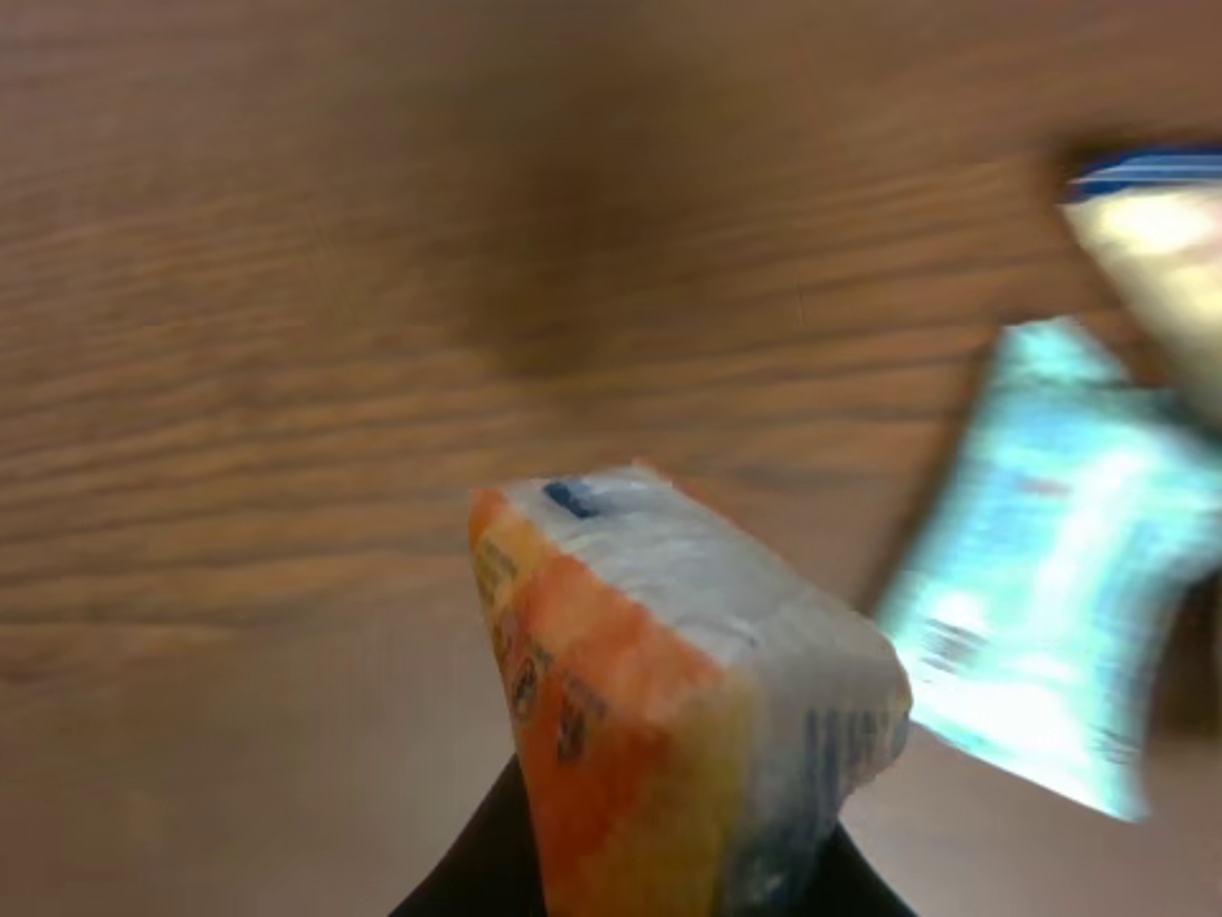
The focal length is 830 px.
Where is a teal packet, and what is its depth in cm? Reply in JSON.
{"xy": [1085, 520], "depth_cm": 23.0}
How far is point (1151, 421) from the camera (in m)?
0.24
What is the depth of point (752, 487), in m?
0.27
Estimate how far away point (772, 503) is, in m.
0.27
